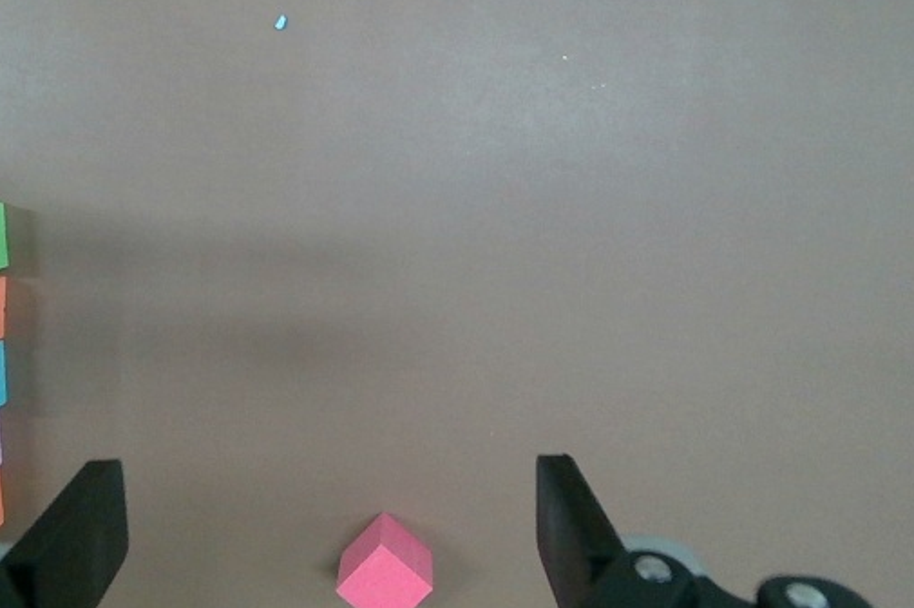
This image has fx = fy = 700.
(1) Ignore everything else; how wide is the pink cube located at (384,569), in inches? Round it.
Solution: 3
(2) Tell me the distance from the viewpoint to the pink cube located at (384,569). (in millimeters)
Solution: 591
